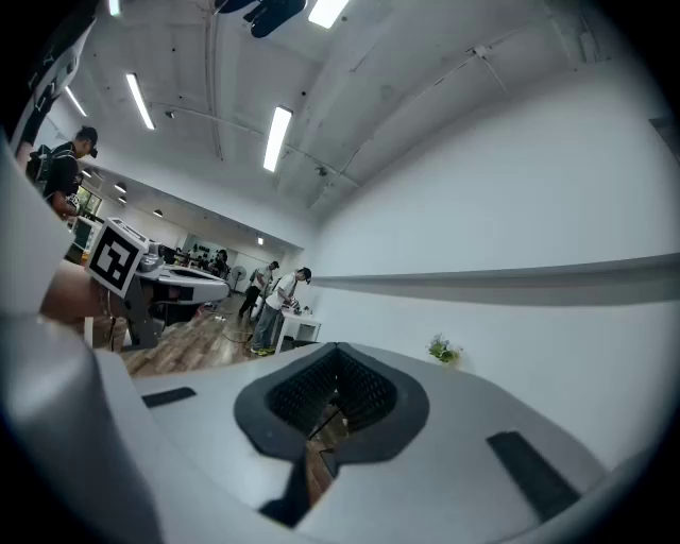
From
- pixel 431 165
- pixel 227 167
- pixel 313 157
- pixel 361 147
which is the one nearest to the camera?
pixel 431 165

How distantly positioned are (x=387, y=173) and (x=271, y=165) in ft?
6.03

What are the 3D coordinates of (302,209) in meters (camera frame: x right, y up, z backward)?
(-0.980, 1.466, -3.885)

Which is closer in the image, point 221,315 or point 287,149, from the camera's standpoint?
point 287,149

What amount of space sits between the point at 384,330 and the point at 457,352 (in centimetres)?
66.1

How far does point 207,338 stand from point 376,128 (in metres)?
3.73

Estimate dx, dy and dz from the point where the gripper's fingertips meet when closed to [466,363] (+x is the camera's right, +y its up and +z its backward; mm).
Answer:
(739, -508, -595)

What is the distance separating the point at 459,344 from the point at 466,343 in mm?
48

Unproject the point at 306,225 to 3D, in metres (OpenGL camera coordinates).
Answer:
(-0.864, 1.051, -3.920)

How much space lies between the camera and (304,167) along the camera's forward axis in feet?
8.71

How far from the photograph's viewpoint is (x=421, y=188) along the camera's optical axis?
1.31m

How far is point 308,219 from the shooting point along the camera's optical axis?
3957mm

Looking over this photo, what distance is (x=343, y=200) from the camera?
3193 mm

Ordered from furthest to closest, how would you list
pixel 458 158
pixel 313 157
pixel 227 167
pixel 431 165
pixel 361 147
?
pixel 227 167
pixel 313 157
pixel 361 147
pixel 431 165
pixel 458 158

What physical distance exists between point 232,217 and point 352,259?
2.94 metres

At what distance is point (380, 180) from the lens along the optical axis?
81.96 inches

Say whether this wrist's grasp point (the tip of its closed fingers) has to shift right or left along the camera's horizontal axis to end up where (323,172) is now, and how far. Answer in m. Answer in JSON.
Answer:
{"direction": "left", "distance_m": 0.260}

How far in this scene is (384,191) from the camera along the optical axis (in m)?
1.90

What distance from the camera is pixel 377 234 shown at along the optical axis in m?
1.71

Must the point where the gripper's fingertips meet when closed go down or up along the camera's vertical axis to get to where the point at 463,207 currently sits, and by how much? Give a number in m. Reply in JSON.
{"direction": "up", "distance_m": 0.456}

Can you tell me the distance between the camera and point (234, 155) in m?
2.74

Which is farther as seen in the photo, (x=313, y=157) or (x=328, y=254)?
(x=328, y=254)

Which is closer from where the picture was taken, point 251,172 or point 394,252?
point 394,252

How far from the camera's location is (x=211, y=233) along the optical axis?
4613mm

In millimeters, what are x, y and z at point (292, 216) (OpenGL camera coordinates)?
(-1184, 1262, -3755)

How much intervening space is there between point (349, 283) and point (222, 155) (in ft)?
13.18

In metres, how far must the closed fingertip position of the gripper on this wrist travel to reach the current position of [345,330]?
1.88
